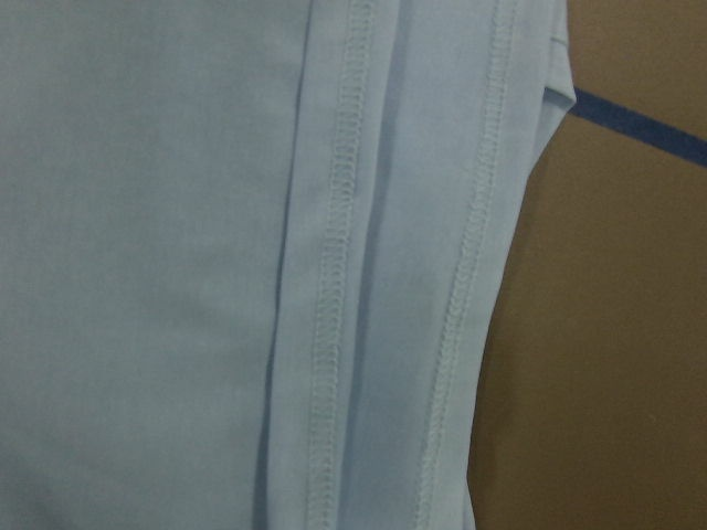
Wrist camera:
Looking through the camera, the point at (114,225) is about 145mm away.
In terms of distance to the camera, between the point at (219,342) and the point at (587,508) the larger belongs to the point at (587,508).
Straight-line distance, the point at (114,225) to the point at (587,508): 180mm.
The point at (626,366) is at a depth of 182mm.
The camera sees the point at (267,23) at a depth of 157mm.
The camera sees the point at (170,319) at a depth of 148mm.
From the lens, the point at (558,510) is about 175mm away.
The point at (558,510) and the point at (267,23) are 186mm apart.
